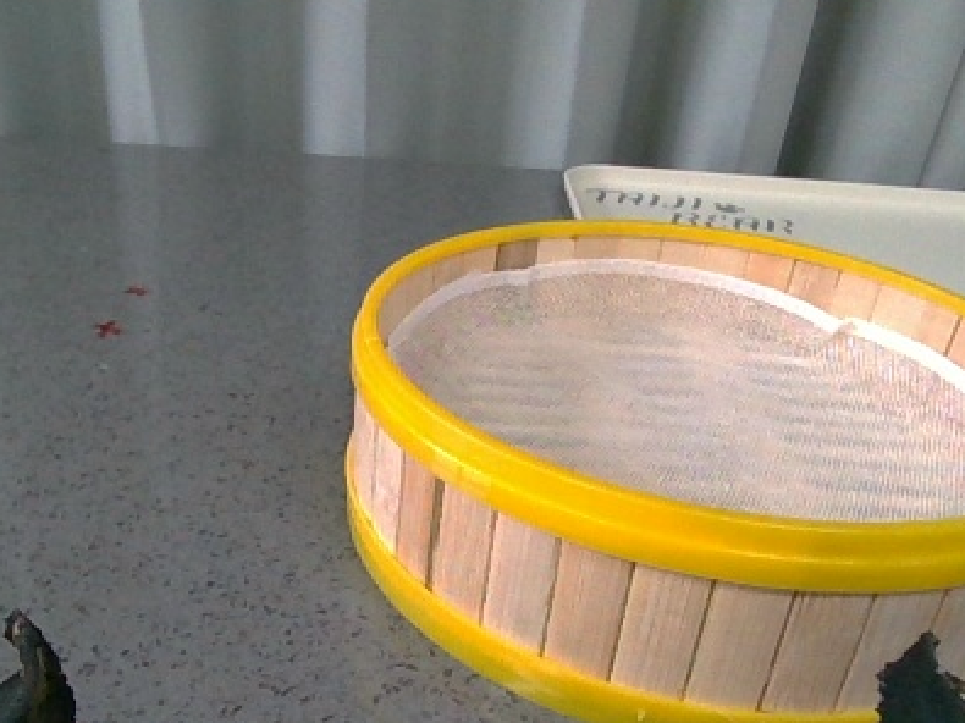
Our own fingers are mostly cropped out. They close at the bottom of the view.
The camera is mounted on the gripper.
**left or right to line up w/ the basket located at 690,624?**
Looks like right.

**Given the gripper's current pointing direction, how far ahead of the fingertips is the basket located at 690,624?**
The basket located at 690,624 is 9.9 centimeters ahead.

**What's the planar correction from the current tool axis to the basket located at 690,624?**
It's 6.1 centimeters to the right and 6.8 centimeters down in the gripper's frame.

